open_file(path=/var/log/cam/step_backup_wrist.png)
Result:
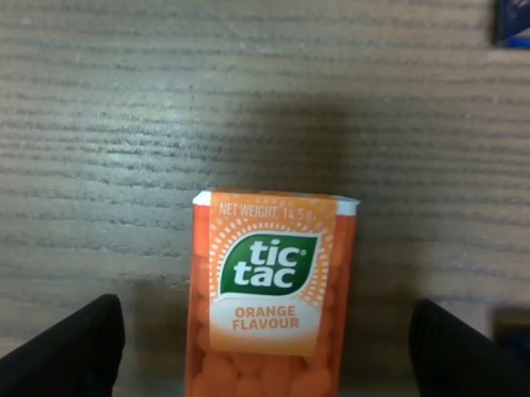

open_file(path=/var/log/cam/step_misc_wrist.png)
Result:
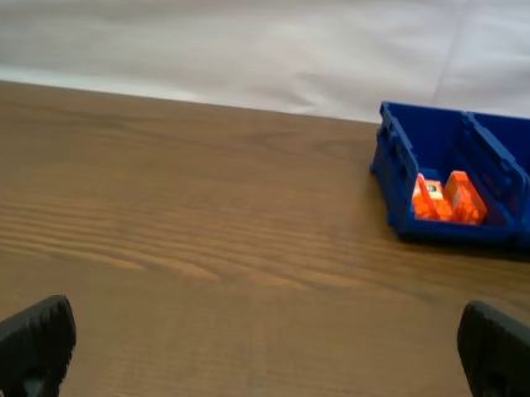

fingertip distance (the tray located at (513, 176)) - 34.0 cm
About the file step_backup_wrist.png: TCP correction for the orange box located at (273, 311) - right by 0.4 cm, then up by 1.8 cm
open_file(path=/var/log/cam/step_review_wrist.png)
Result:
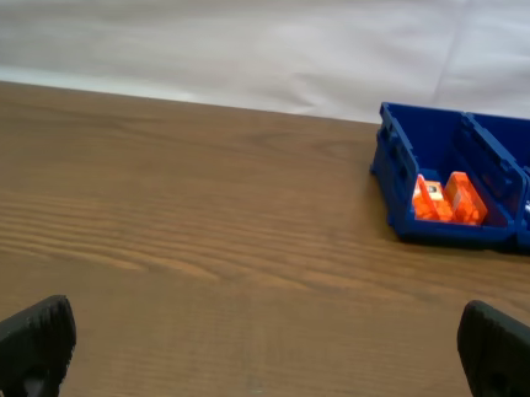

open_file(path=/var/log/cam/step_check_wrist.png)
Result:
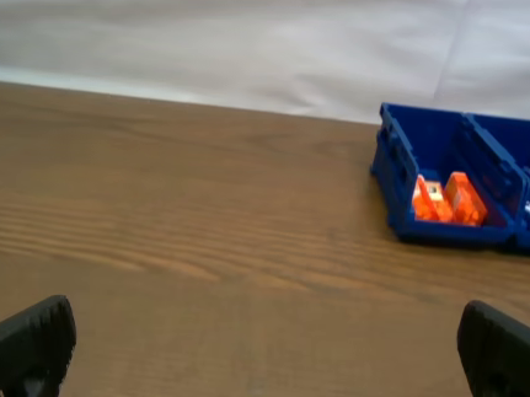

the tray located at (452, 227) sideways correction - right by 15.8 cm
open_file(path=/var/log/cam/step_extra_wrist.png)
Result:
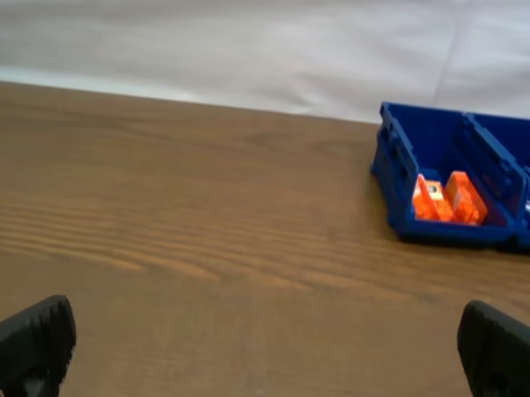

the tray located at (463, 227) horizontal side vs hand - right
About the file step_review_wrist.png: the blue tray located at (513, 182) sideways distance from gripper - right by 20.9 cm
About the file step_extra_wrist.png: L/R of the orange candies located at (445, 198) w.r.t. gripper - right
